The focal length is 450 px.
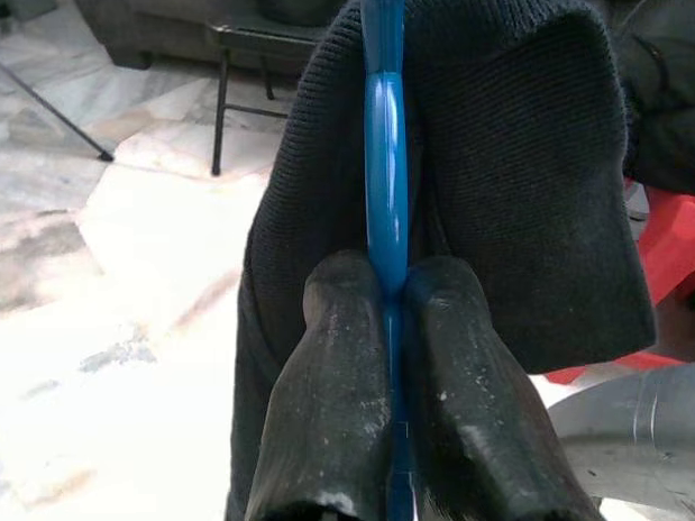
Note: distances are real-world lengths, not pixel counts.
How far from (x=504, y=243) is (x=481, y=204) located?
1.3 cm

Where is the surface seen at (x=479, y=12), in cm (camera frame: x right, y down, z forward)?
(2.6, -4.9, 8.8)

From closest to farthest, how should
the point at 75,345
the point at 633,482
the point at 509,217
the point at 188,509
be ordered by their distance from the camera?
the point at 509,217, the point at 633,482, the point at 188,509, the point at 75,345

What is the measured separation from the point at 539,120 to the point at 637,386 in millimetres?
309

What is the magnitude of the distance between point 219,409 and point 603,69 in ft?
2.728

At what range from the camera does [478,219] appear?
115mm

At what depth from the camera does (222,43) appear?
949mm

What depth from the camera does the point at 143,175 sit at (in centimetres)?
116.1

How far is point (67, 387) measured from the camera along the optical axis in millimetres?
816

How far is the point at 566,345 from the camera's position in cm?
13.6

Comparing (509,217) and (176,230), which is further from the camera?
(176,230)

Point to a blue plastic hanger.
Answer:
[385, 136]

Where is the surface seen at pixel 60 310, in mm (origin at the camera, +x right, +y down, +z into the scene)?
(-582, 102, 909)

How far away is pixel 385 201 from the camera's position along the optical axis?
9.0cm

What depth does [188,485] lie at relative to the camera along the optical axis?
2.396 ft

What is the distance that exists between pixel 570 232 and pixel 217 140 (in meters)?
1.153

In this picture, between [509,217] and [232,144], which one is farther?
[232,144]

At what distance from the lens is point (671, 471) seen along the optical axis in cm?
29.5
